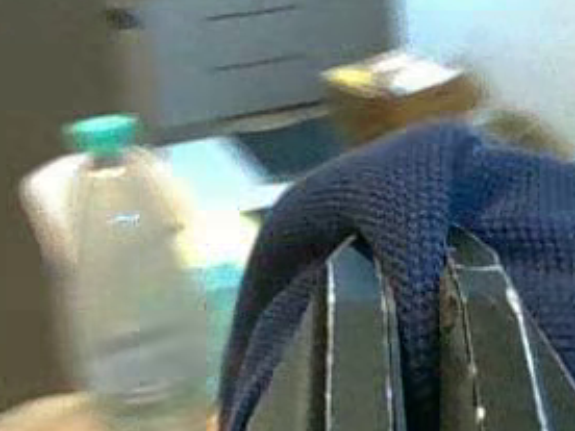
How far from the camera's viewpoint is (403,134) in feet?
0.389

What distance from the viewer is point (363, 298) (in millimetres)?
87

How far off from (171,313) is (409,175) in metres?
0.384

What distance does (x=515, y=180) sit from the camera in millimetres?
119

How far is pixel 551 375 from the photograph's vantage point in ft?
0.255

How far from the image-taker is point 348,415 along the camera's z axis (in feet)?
0.244

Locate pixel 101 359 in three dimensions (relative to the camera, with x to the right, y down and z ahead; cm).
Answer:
(-9.7, 7.5, 46.3)

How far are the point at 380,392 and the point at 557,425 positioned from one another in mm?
15

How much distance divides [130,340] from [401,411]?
0.411 meters

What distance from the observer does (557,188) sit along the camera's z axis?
120 millimetres

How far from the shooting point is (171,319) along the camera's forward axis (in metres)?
0.480

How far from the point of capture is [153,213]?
461 millimetres

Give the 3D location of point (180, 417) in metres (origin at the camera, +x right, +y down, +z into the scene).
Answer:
(-0.060, 0.113, 0.495)

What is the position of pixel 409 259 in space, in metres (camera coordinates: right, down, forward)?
(0.014, 0.005, 0.095)

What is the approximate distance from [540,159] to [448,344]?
1.84 inches

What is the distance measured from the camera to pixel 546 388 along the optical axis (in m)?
0.077

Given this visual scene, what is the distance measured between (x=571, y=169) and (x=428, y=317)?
46 mm
